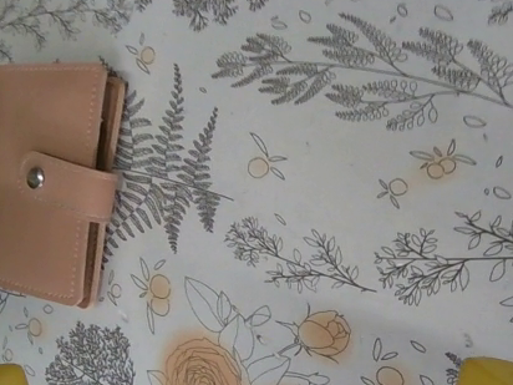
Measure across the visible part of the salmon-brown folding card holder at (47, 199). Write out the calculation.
Actual span ≈ 10.4 cm
Edge pixels: (39, 297), (59, 63)
Apparent span = √((59 - 39)² + (297 - 63)²) = 235 px
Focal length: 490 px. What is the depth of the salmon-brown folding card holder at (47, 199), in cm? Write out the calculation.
Depth = focal length · actual span / apparent span = 490 · 10.4 / 235 = 21.7 cm
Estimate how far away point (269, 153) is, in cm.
18.4
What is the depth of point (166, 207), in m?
0.206
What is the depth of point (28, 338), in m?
0.244
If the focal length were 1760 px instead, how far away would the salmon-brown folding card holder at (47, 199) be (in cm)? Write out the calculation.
Depth = focal length · actual span / apparent span = 1760 · 10.4 / 235 = 77.9 cm
